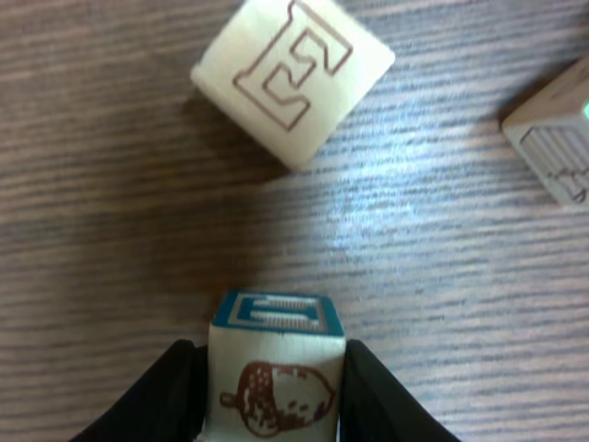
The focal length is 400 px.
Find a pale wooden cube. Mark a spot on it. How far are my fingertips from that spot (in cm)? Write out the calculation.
Where the fingertips would meet: at (254, 363), depth ≈ 9.5 cm
Pale wooden cube: at (275, 332), depth ≈ 8.5 cm
Forward = object depth - fingertip depth = 8.5 - 9.5 = -1.0 cm
Right of the fingertips ≈ 0.4 cm
Down from the fingertips ≈ -1.0 cm
Total distance = sqrt(forward^2 + right^2 + down^2) = sqrt((-1.0)^2 + 0.4^2 + (-1.0)^2) = 1.5 cm
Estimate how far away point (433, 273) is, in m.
0.113
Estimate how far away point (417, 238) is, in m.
0.112
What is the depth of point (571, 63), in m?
0.104
